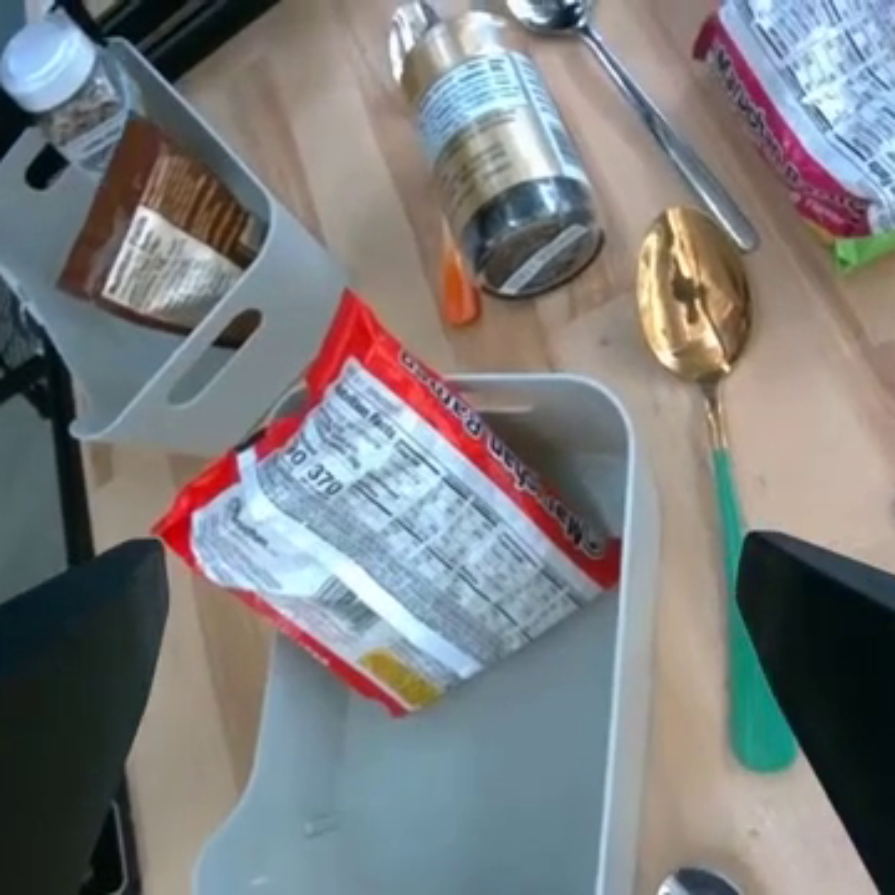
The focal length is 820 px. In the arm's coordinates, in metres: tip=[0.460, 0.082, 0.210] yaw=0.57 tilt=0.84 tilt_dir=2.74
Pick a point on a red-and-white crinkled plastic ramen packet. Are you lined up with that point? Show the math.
Red-and-white crinkled plastic ramen packet: at (389, 538)
Going straight down, the gripper lands at: (748, 651)
Error right in the image ≈ -0.095 m
Error up in the image ≈ 0.035 m
Image right, in the arm's axes = (cos(yaw), sin(yaw)) = (cos(0.57), sin(0.57)) = (0.842, 0.540)
Image up, in the arm's axes = (-sin(yaw), cos(yaw)) = (-0.540, 0.842)
Move = error right × image right + error up × image up = -0.095 × (0.842, 0.540) + 0.035 × (-0.540, 0.842) = (-0.099, -0.022) m
New position = tip + move = (0.460, 0.082) + (-0.099, -0.022) = (0.361, 0.060) m
Distance to move = √((-0.099)² + (-0.022)²) = 0.101 m
Lined up (within 0.02 m)? 0.101 ≥ 0.02, so no
